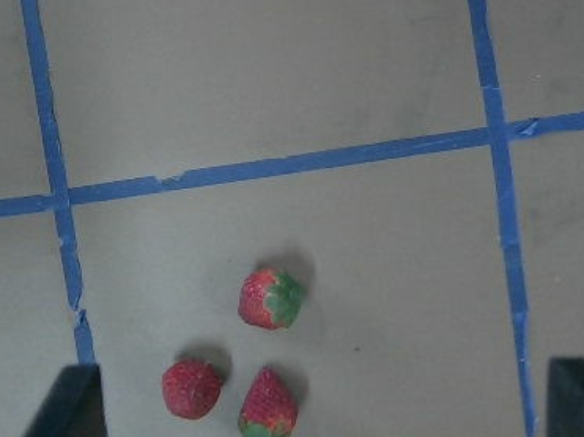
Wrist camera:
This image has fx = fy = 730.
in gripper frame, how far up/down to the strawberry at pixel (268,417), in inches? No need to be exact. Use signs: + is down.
5
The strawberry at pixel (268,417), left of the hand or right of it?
left
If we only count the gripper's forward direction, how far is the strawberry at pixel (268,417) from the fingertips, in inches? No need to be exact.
8
